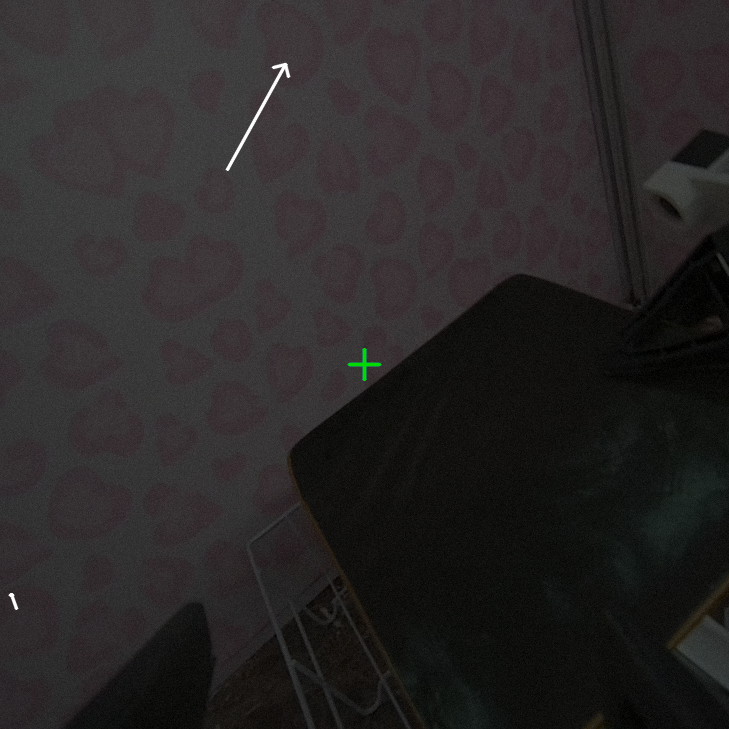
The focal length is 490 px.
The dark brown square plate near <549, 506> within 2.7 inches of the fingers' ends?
no
